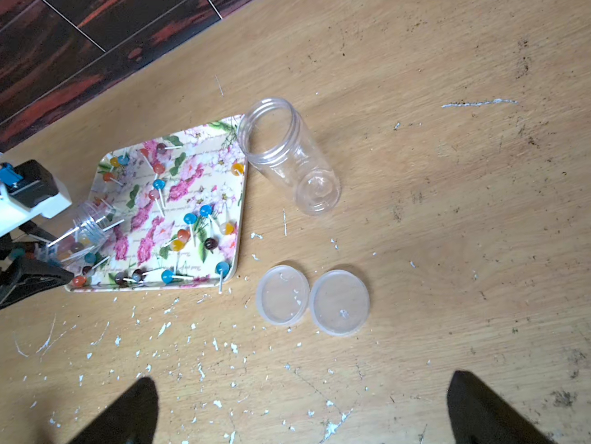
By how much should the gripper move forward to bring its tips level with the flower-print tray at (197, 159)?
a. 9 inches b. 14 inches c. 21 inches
b
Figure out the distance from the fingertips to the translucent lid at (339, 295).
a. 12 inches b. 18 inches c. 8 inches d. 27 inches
c
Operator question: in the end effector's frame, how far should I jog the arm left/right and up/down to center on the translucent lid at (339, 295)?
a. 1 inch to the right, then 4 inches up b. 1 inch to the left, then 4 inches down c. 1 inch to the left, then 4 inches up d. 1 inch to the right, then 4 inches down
d
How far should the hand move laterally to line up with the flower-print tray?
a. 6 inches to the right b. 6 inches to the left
b
